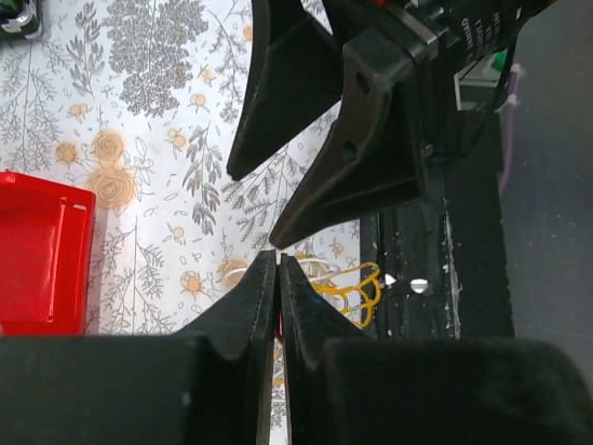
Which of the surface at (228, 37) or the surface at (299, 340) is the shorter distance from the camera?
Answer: That's the surface at (299, 340).
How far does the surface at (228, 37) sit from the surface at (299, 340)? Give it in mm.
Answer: Around 421 millimeters.
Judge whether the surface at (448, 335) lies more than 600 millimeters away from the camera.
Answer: no
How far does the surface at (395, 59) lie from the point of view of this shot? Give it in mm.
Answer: The camera is 127 millimeters from the surface at (395, 59).
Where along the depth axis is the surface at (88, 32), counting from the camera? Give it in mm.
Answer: It's 418 millimeters away.
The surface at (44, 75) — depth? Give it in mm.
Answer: It's about 404 millimeters away.
